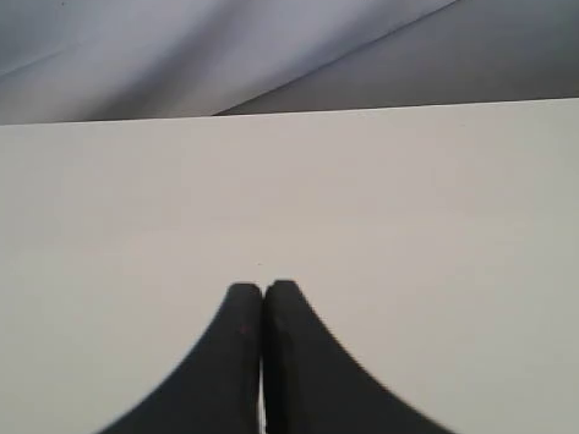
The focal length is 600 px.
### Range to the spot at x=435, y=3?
34.7 inches.

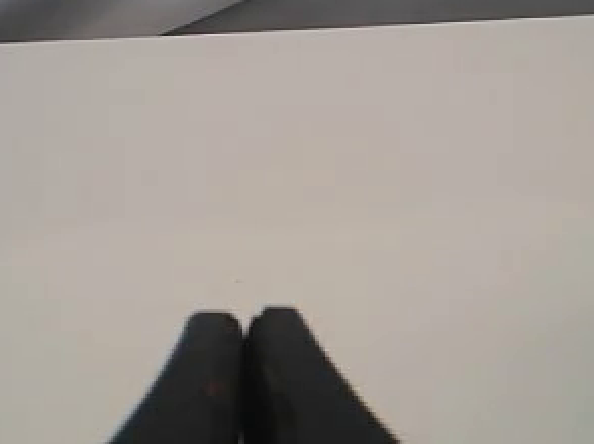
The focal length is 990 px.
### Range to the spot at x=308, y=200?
19.6 inches.

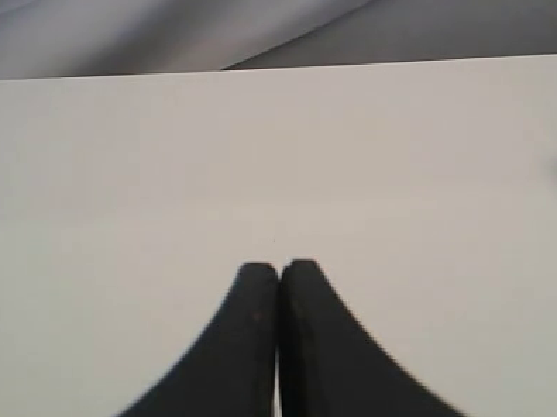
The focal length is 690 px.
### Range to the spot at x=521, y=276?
16.2 inches.

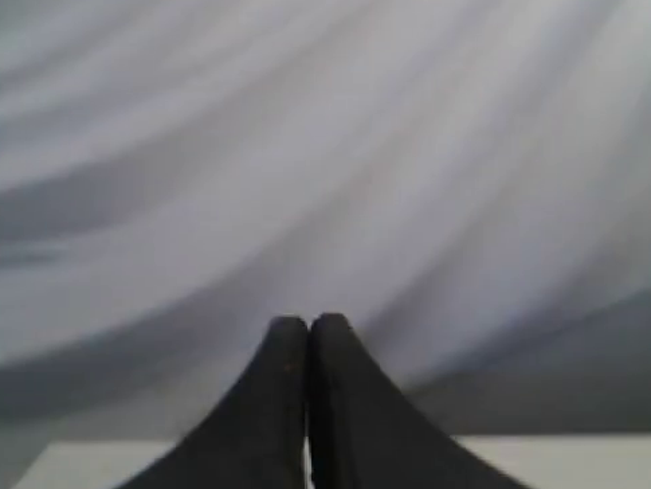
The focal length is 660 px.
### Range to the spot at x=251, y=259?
39.4 inches.

